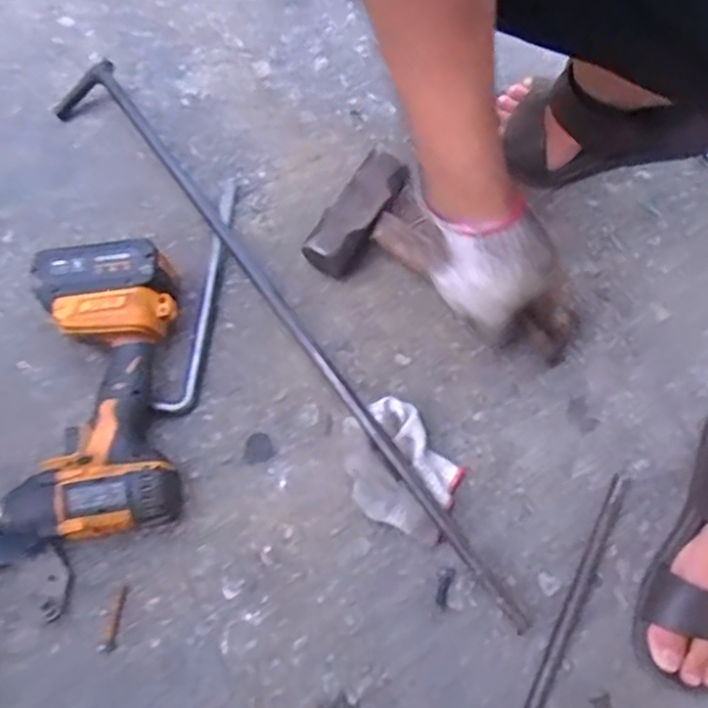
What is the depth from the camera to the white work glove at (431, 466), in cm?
56.2
